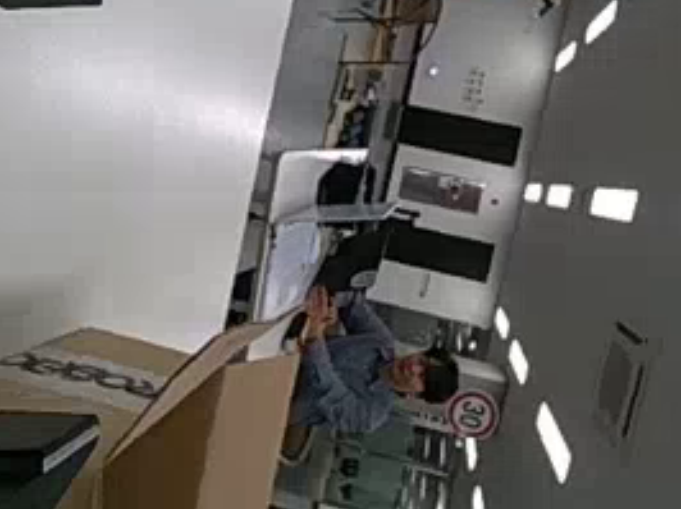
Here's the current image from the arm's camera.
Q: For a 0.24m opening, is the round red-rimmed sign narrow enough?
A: no
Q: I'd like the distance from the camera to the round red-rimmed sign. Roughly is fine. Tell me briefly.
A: Looking through the camera, the round red-rimmed sign is about 4.9m away.
